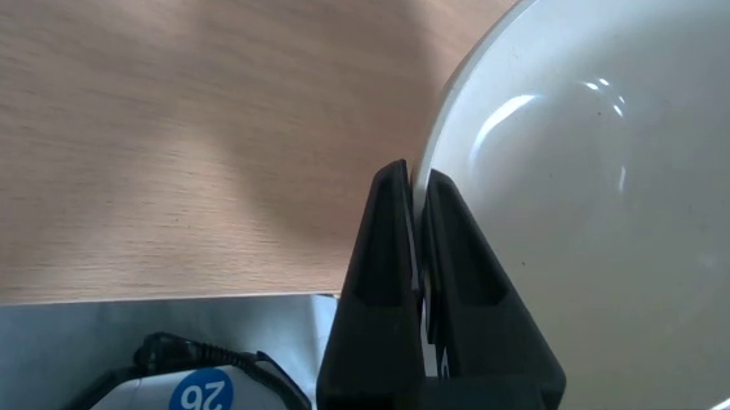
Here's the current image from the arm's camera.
* **the surface at (58, 357) depth value:** 0.724 m
* **the surface at (160, 404) camera distance:** 0.603 m
* **estimated depth of the surface at (299, 324):** 1.027 m
* **closer: the surface at (239, 49) or the surface at (298, 321):** the surface at (239, 49)
